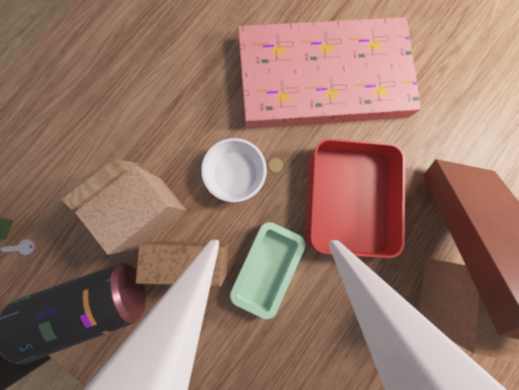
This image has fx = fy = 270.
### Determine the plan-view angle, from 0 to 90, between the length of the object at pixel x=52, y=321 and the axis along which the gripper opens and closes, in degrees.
20

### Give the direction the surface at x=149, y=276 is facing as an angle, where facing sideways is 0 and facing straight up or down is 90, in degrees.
90

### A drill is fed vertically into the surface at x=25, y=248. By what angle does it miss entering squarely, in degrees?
1

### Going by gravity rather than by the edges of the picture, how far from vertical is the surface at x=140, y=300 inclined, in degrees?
0

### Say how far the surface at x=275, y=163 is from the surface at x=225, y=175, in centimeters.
7

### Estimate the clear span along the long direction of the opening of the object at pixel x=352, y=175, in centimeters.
13

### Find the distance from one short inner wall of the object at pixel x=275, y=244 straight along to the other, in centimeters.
9

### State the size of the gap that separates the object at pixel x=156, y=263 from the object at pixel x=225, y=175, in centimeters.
5

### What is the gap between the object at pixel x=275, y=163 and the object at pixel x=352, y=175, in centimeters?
3

